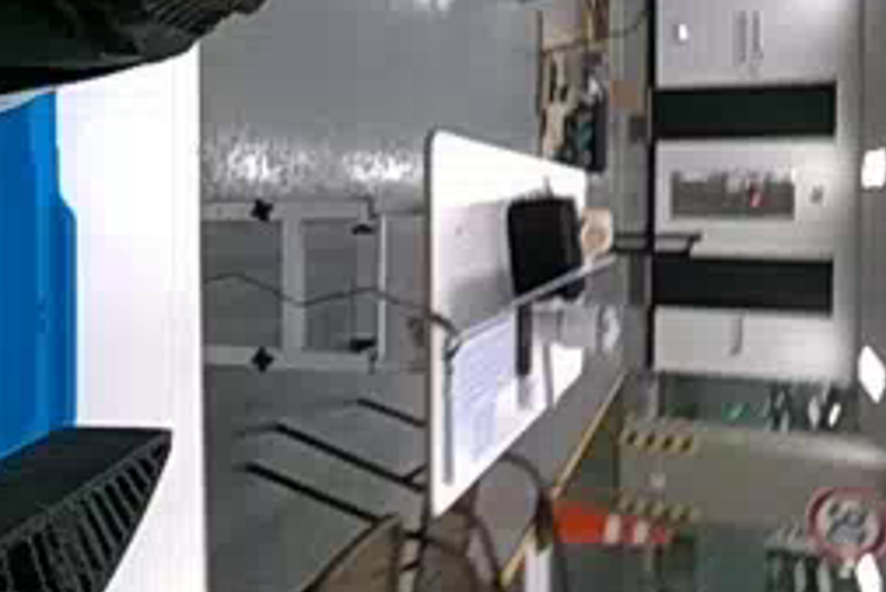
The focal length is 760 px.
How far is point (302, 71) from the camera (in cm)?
215.5
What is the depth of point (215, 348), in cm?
141.5
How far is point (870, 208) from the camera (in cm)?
823.4
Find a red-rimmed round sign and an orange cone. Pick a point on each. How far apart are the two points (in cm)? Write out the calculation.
Red-rimmed round sign: pixel (849, 513), depth ≈ 427.1 cm
Orange cone: pixel (593, 527), depth ≈ 453.9 cm
Offset across the image ≈ 141.9 cm
Depth offset = 453.9 − 427.1 = 26.8 cm
Total distance = √(offset across the image² + depth offset²) = √(141.9² + 26.8²) = 144.4 cm
